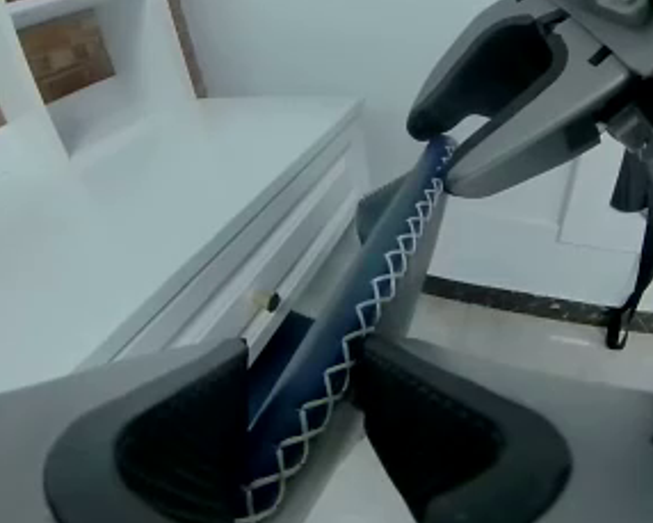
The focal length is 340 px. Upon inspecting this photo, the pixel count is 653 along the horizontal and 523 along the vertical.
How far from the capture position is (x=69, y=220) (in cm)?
31.4

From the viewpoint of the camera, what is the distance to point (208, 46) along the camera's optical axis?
858 mm

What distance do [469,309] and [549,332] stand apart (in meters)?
0.249

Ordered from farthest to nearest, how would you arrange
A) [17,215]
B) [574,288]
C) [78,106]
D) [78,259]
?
[574,288] → [78,106] → [17,215] → [78,259]

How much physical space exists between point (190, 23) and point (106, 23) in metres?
0.374

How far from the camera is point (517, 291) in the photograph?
38.66 inches

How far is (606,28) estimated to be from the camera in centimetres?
9.8

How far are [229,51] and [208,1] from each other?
0.524 ft

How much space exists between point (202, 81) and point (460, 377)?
44.91 inches

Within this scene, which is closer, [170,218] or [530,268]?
[170,218]

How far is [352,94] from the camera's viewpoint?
2.612 feet

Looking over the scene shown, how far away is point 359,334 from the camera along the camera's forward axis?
0.121 meters

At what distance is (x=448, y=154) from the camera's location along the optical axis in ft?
0.534

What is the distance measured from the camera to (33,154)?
17.41 inches

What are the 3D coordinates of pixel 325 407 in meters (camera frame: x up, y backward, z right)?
(-0.048, -0.114, 0.000)

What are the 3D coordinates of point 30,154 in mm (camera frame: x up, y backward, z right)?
(157, -448, -504)

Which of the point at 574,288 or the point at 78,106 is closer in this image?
the point at 78,106

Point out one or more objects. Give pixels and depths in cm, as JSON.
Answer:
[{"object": "white desk", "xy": [33, 261], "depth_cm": 27.0}, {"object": "chair", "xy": [343, 304], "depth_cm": 12.4}]
